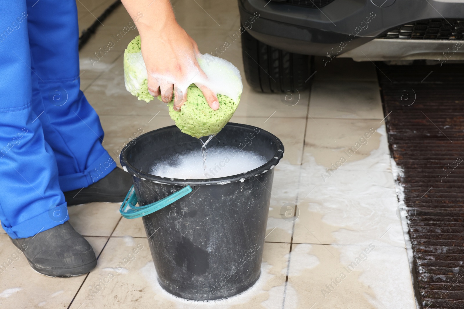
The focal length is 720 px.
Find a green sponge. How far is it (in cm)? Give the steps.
Location: (195, 100)
Endpoints: (124, 62), (227, 122)
Apparent size = √((227 - 124)² + (122 - 62)²) = 119 px
Physical size ≈ 21.0 cm
Distance = focal length × physical size / apparent size = 720 × 21.0 / 119 = 127.1 cm
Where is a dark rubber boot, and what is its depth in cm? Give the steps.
Location: (58, 251)
Endpoints: (11, 240), (95, 258)
Apparent size = √((95 - 11)² + (258 - 240)²) = 86 px
Physical size ≈ 17.5 cm
Distance = focal length × physical size / apparent size = 720 × 17.5 / 86 = 146.5 cm
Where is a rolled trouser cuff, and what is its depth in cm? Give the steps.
Location: (39, 222)
Endpoints: (8, 234), (67, 211)
Apparent size = √((67 - 8)² + (234 - 211)²) = 63 px
Physical size ≈ 12.9 cm
Distance = focal length × physical size / apparent size = 720 × 12.9 / 63 = 147.4 cm
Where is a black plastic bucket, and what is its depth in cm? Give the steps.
Location: (206, 214)
Endpoints: (194, 138), (212, 299)
Apparent size = √((212 - 194)² + (299 - 138)²) = 162 px
Physical size ≈ 30.0 cm
Distance = focal length × physical size / apparent size = 720 × 30.0 / 162 = 133.3 cm
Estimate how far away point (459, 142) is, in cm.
190.4
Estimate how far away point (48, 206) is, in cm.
145.5
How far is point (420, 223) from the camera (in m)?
1.57
